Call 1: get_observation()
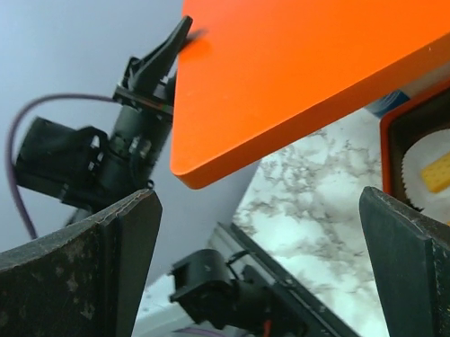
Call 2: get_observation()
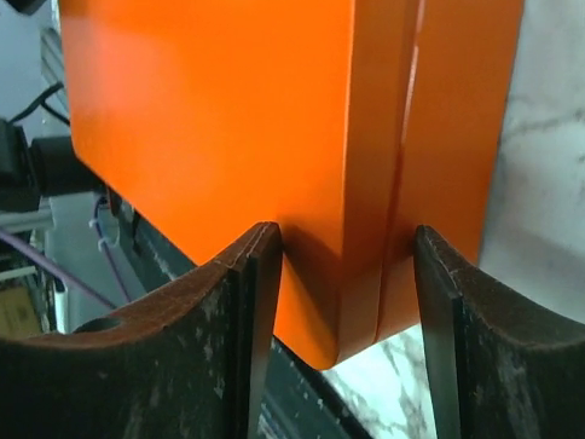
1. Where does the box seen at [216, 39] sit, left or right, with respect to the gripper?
left
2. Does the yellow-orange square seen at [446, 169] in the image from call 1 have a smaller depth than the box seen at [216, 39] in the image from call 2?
no
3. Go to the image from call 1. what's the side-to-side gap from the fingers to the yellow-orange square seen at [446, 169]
194 mm right
